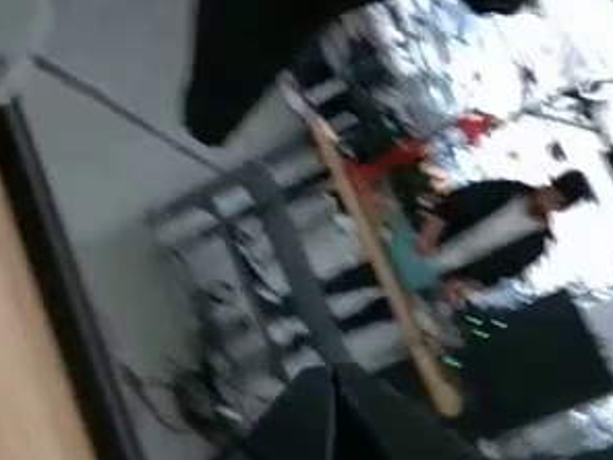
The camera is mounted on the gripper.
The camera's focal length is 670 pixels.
Which one is closer up, point (589, 52) or point (433, 318)?
1: point (433, 318)
2: point (589, 52)
1: point (433, 318)
Can you tell me which is farther away, point (384, 30) or point (81, 202)?
1: point (384, 30)
2: point (81, 202)
1: point (384, 30)
depth of point (440, 367)
1: 135cm
2: 72cm
3: 251cm
3: 251cm
Tell me the distance from the viewpoint to point (454, 239).
1: 412cm
2: 278cm
2: 278cm
